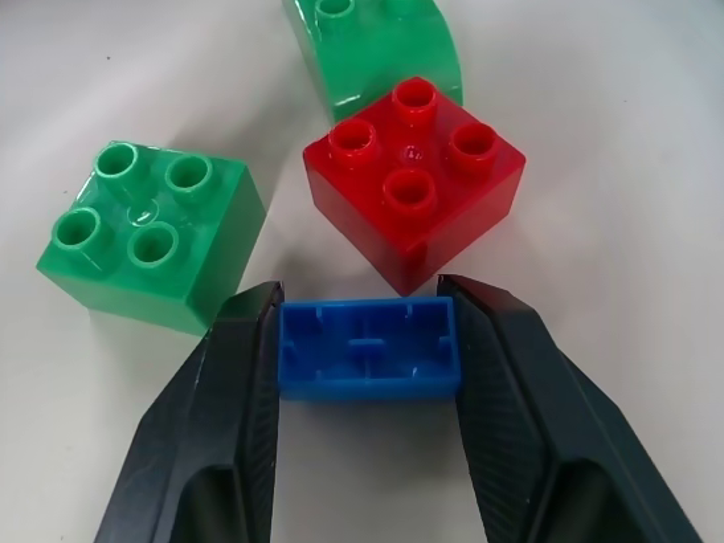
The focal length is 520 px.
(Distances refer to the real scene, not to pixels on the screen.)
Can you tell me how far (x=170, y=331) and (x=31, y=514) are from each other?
1.62 inches

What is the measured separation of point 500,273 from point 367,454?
4.6 cm

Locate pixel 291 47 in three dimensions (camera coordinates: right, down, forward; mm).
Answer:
(-20, -64, 146)

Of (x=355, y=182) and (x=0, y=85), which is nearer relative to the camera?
(x=355, y=182)

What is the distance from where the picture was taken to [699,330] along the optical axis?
0.337ft

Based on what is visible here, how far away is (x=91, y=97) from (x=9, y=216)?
0.042 m

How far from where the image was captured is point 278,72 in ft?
0.468

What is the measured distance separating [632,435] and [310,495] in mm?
54

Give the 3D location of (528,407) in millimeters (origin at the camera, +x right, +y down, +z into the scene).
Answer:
(20, 16, 64)

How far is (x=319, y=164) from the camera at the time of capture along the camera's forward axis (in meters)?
0.102

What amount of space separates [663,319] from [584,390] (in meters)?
0.048

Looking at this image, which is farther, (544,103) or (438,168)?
(544,103)

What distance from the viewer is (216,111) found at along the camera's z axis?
0.138 m

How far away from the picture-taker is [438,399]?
0.099 m

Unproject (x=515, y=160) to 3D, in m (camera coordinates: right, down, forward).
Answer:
(0.029, -0.021, 0.099)

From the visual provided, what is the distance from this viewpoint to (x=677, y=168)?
0.119 meters

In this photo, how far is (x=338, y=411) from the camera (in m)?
0.100

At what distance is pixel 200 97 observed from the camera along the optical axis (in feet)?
0.463

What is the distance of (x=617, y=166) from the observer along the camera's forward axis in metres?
0.120

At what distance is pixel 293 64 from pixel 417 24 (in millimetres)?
42

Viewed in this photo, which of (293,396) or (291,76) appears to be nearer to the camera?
(293,396)
